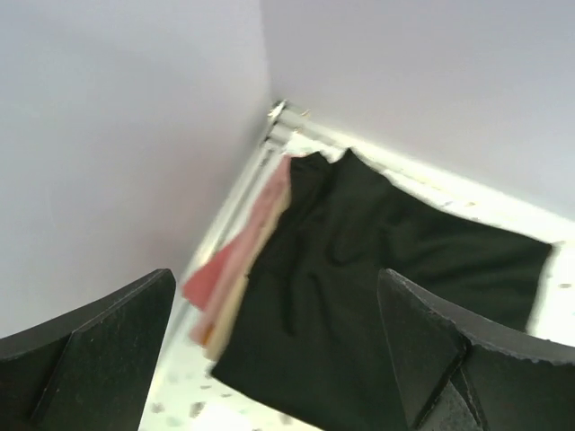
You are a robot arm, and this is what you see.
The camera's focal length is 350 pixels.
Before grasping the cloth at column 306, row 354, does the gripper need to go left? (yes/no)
No

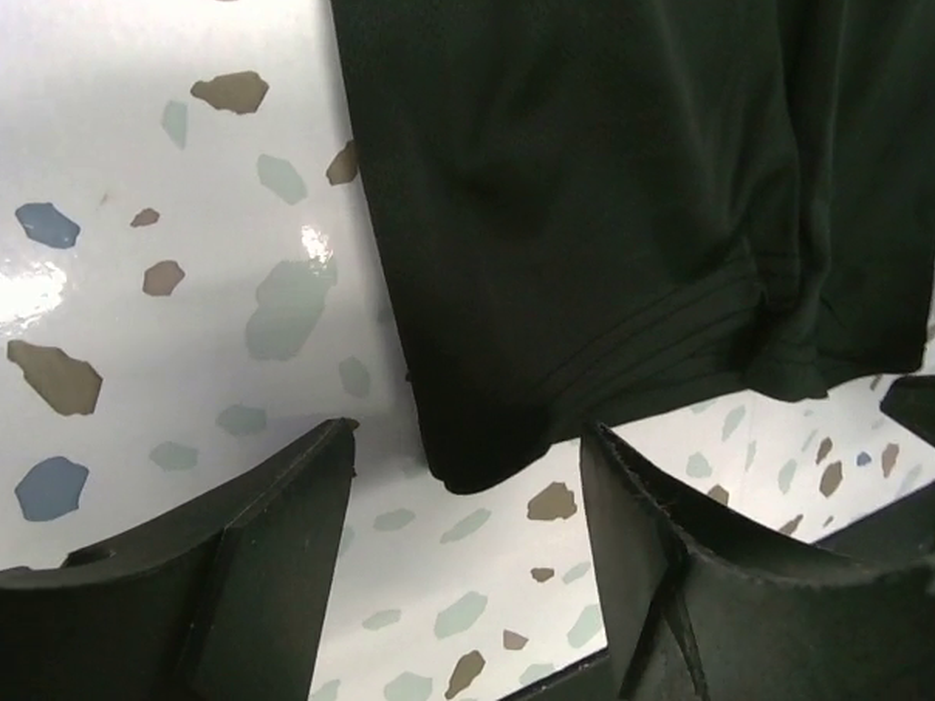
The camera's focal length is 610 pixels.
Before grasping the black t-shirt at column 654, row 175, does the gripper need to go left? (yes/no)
No

